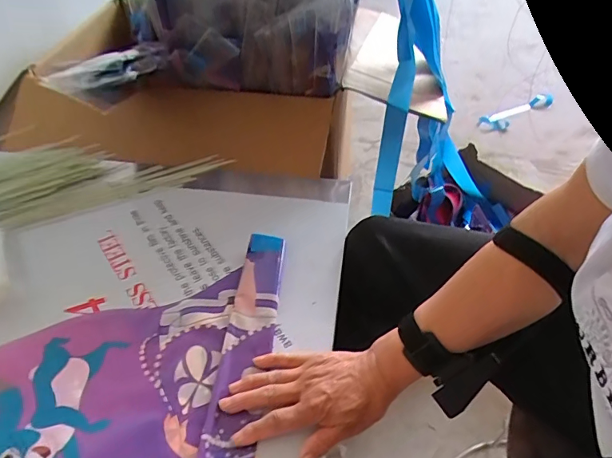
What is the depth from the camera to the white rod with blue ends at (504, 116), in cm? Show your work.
Opposite edges: (477, 126), (552, 97)
True size across the line of sight ~ 28.1 cm
Apparent size = sqrt((552 - 477)**2 + (126 - 97)**2) = 80 px
Focal length ~ 460 px
Distance = focal length * true size / apparent size = 460 * 28.1 / 80 = 161.6 cm
